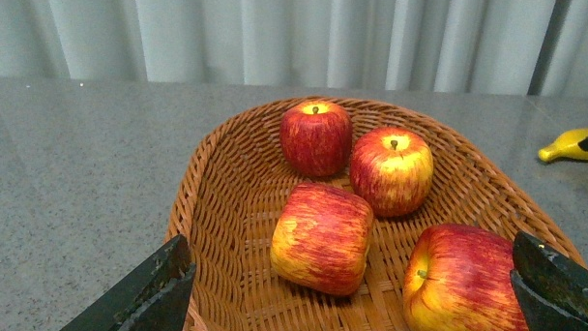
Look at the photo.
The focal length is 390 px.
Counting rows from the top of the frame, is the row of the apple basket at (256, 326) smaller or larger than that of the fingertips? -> larger
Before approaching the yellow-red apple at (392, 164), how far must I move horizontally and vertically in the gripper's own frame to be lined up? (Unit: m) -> right by 0.06m and down by 0.08m
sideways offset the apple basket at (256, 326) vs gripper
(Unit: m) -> left by 0.04m
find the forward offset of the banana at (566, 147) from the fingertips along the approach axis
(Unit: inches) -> approx. 12in
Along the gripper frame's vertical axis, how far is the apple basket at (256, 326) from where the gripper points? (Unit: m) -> down by 0.14m
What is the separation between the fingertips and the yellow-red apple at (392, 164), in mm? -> approx. 205mm
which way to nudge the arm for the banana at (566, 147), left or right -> right
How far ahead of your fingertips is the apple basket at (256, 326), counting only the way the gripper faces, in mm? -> approx. 76mm
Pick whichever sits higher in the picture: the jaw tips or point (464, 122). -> point (464, 122)
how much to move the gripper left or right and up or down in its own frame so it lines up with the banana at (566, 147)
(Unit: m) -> right by 0.29m and down by 0.14m
